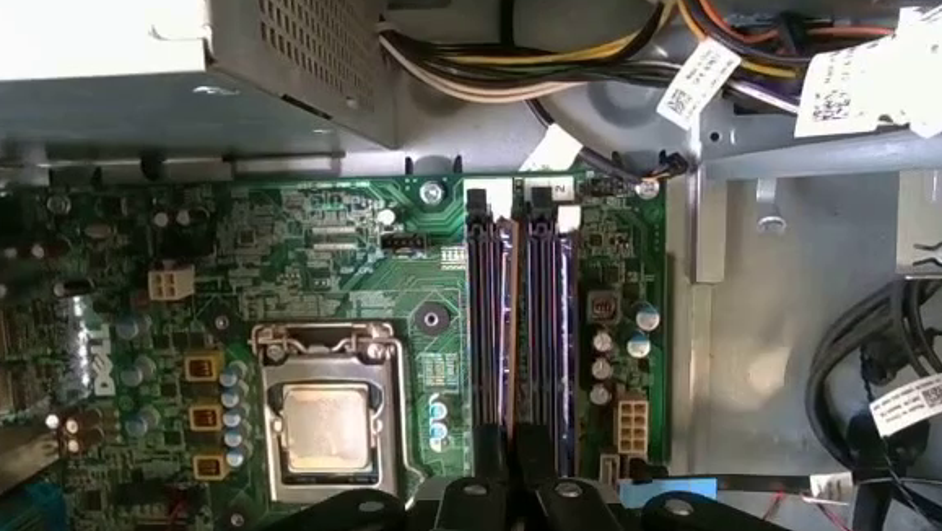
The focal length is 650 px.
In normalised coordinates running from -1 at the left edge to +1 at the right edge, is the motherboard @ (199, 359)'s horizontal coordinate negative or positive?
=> negative
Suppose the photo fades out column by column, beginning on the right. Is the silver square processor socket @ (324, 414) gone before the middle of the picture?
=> no
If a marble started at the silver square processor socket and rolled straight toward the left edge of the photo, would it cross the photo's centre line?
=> no
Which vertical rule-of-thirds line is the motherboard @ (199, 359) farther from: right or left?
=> right
